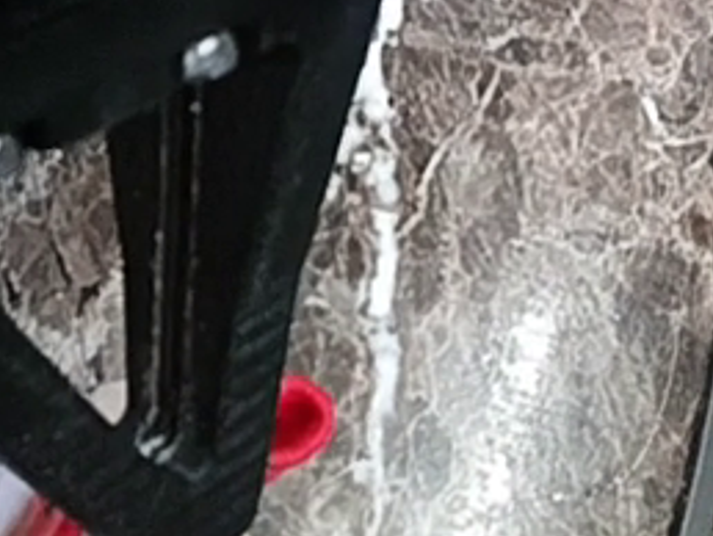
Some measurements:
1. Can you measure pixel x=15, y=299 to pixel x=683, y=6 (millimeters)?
around 194 millimeters
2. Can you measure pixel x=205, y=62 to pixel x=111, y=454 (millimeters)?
around 41 millimeters
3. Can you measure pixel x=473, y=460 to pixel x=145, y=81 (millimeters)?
around 132 millimeters
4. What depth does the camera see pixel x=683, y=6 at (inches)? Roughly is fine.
around 10 inches
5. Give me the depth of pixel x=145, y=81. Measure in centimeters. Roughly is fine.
around 7 centimeters
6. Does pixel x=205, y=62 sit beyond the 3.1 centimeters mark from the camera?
yep
